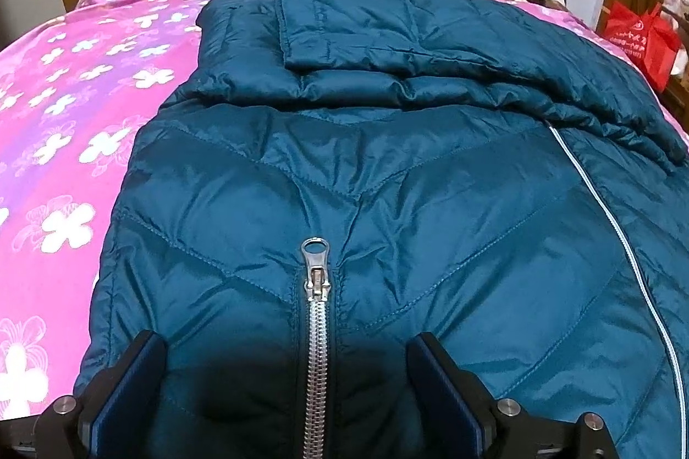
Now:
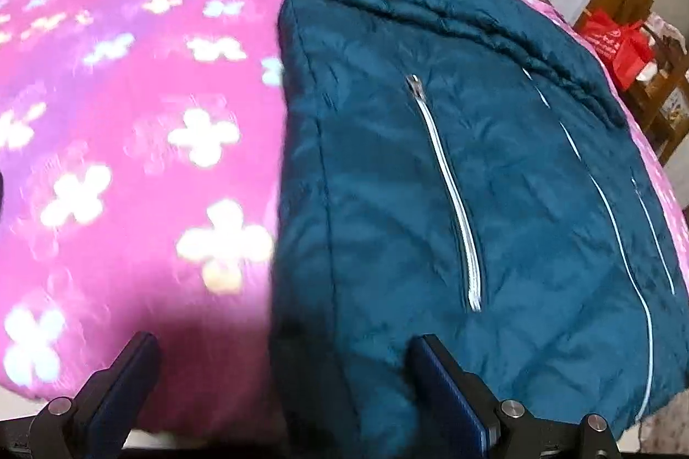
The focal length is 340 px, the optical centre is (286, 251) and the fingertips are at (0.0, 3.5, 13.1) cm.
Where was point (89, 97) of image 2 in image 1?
out of view
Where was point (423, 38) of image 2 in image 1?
[355, 134]
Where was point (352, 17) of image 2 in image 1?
[231, 133]
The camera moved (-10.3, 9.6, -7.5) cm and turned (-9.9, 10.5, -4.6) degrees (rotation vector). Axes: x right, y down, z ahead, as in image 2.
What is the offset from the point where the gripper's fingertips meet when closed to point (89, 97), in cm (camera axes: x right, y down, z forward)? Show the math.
Match in image 1: out of view, so can't triangulate
Depth: about 17.3 cm
Right of the camera: about -12.5 cm
Down from the camera: about -9.8 cm
Offset = (right, down, depth) - fingertips = (-12.5, -9.8, 17.3) - (0.0, 3.5, 13.1) = (-12.5, -13.3, 4.2) cm
Between the fingers? no
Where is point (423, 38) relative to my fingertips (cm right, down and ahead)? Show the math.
Match in image 1: (355, 134)
Lens distortion: too large to triangulate
Depth: about 23.1 cm
Right of the camera: about 11.7 cm
Down from the camera: about -18.2 cm
Offset = (right, down, depth) - fingertips = (11.7, -18.2, 23.1) - (0.0, 3.5, 13.1) = (11.7, -21.7, 10.0) cm
Between the fingers? no
